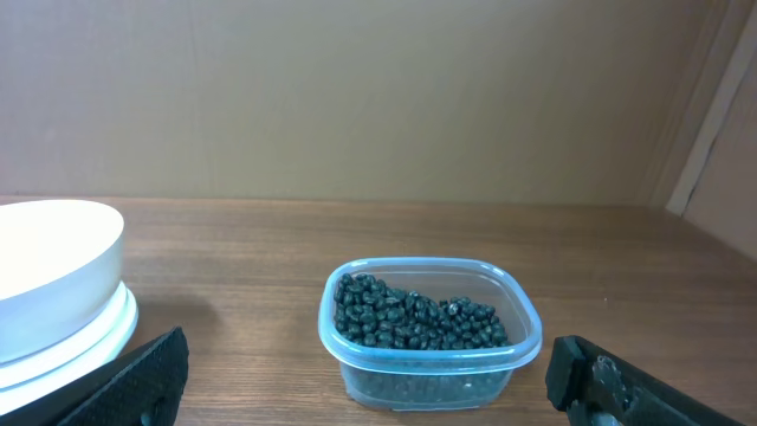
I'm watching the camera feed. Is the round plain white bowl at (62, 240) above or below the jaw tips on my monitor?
Above.

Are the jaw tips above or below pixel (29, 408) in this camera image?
Above.

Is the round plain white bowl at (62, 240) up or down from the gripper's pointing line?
Down.

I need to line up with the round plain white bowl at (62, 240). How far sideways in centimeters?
Left 29.5 cm.

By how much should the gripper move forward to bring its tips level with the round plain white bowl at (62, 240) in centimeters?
23.9 cm.

